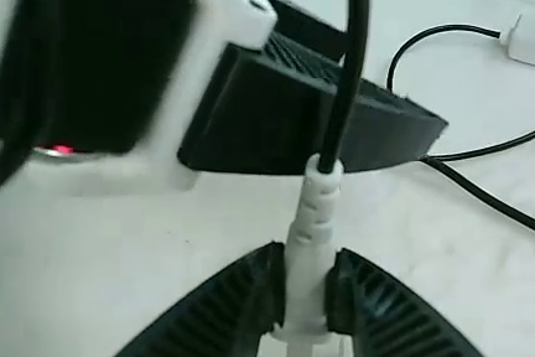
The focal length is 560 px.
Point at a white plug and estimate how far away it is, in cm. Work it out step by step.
Position in the image: (313, 196)
Endpoints: (283, 257), (334, 263)
Apparent span = sqrt((334 - 283)^2 + (263 - 257)^2) = 51 px
Real span ≈ 1.1 cm
Distance = focal length * real span / apparent span = 560 * 1.1 / 51 = 12.1 cm
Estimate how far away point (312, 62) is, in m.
0.114
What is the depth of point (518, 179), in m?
0.273
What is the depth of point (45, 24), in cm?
7.5
